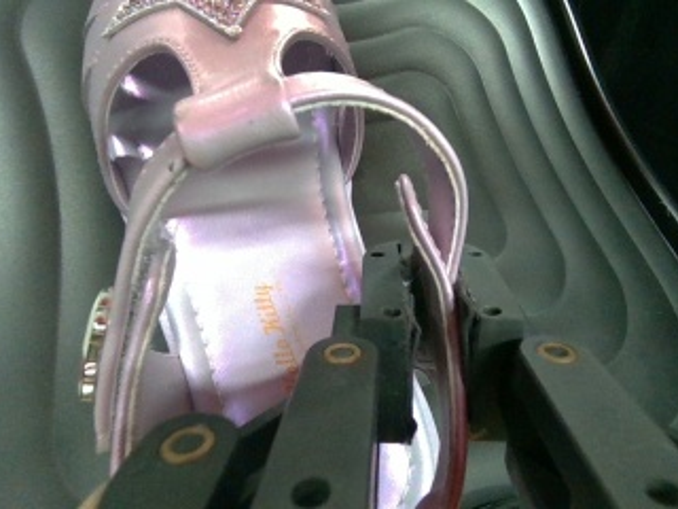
From where the picture was taken, the wavy black shelf at x=22, y=264 is about 13 cm away.
Looking through the camera, the surface at x=403, y=81 is about 19 cm away.
Of the surface at x=426, y=39 and the surface at x=30, y=289, the camera is farther from the surface at x=426, y=39.
The 3D distance between the surface at x=426, y=39 and the wavy black shelf at x=22, y=264 comes to 17 cm.
In this image, the depth of the surface at x=73, y=77 is roughly 15 cm.
The distance from the camera to the surface at x=109, y=249 is 14 cm.
From where the picture was taken, the surface at x=77, y=476 is about 12 cm away.
The surface at x=73, y=49 is at a depth of 15 cm.
